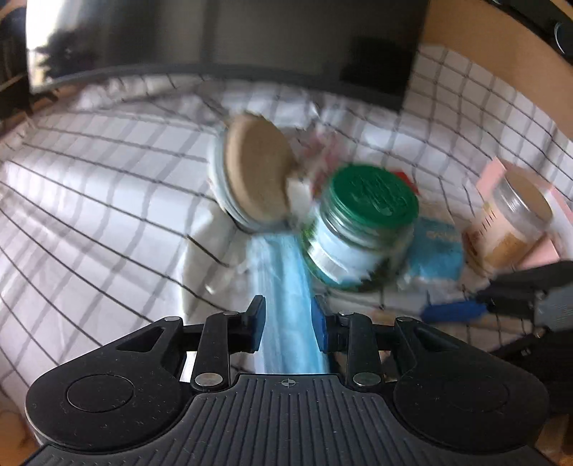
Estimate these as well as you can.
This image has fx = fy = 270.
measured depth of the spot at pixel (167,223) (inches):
8.2
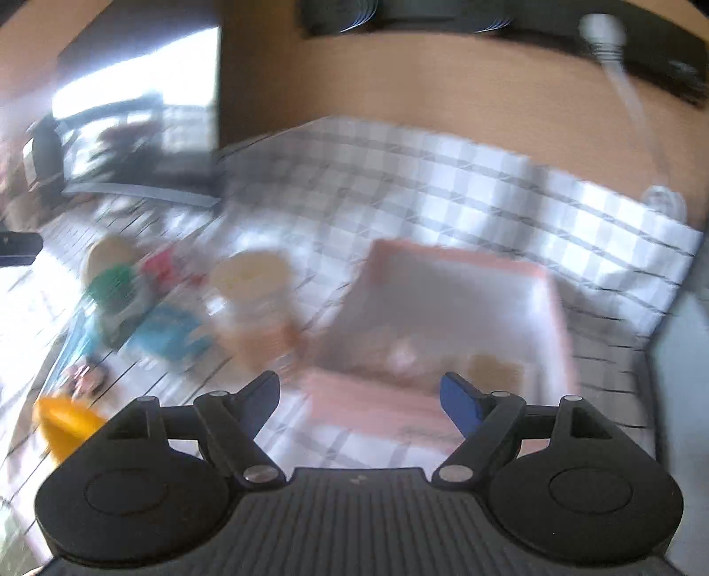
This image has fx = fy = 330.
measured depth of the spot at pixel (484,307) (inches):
13.9
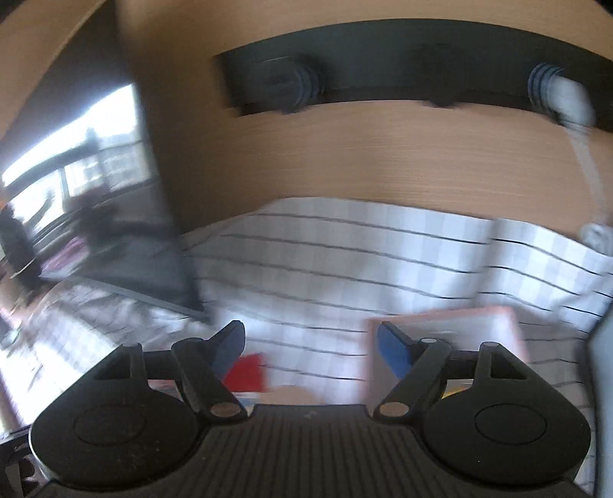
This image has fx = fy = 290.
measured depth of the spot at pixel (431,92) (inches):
8.3
